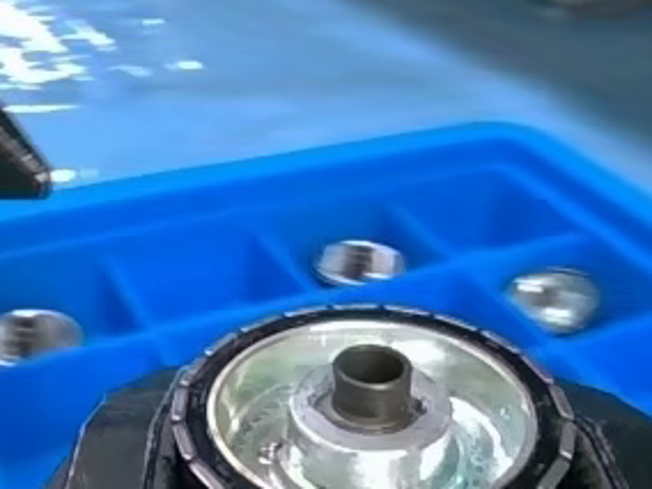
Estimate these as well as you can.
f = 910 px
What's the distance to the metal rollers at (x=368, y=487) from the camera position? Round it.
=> around 3 inches
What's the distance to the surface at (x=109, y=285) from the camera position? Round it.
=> around 11 inches
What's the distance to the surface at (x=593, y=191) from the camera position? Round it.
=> around 12 inches
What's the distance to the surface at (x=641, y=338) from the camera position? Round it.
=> around 10 inches
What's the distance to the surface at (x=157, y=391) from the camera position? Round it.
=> around 3 inches
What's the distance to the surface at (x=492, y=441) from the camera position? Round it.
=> around 3 inches
